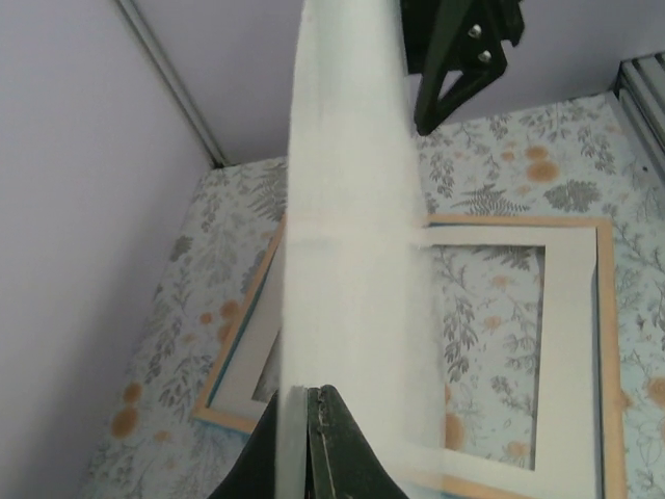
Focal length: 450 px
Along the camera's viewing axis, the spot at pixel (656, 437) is 41.5 cm out.
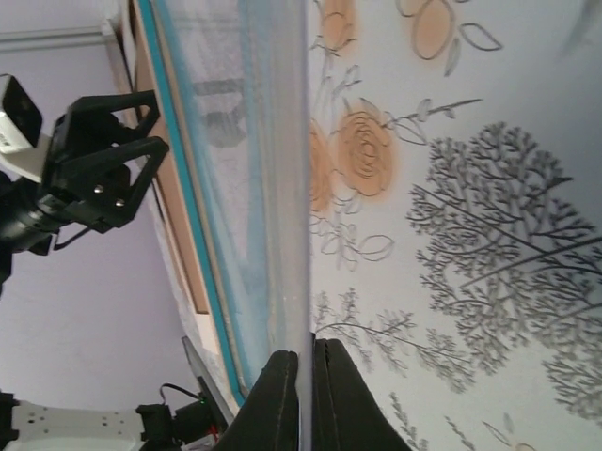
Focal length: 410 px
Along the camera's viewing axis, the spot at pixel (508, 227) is 8.5 cm out.
